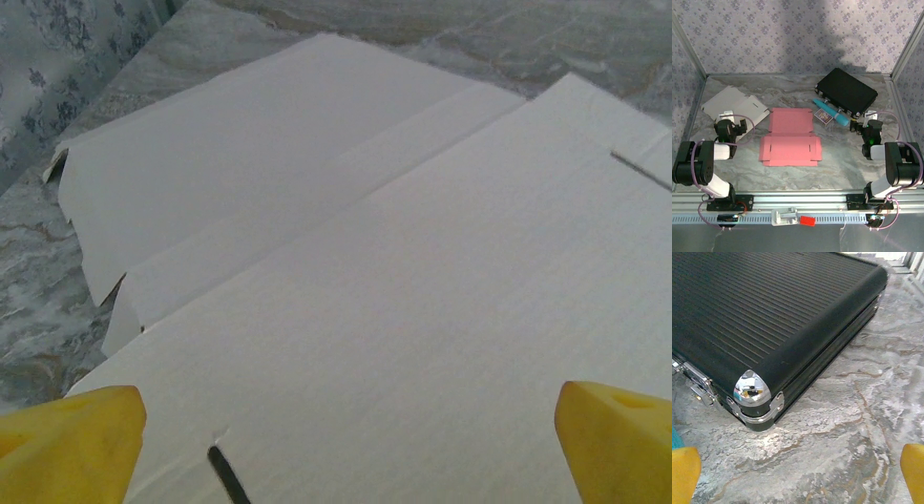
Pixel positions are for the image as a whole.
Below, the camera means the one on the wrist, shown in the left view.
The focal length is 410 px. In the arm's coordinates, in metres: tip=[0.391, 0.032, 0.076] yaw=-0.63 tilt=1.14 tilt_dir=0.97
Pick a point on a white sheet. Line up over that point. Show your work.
White sheet: at (367, 262)
Going straight down, the gripper lands at: (351, 443)
Error right in the image ≈ 0.006 m
Error up in the image ≈ 0.061 m
Image right, in the arm's axes = (cos(yaw), sin(yaw)) = (cos(-0.63), sin(-0.63)) = (0.808, -0.589)
Image up, in the arm's axes = (-sin(yaw), cos(yaw)) = (0.589, 0.808)
Move = error right × image right + error up × image up = 0.006 × (0.808, -0.589) + 0.061 × (0.589, 0.808) = (0.041, 0.046) m
New position = tip + move = (0.391, 0.032) + (0.041, 0.046) = (0.432, 0.078) m
Length of the move = √(0.041² + 0.046²) = 0.062 m
Lined up before the move (within 0.02 m)? 0.062 ≥ 0.02, so no
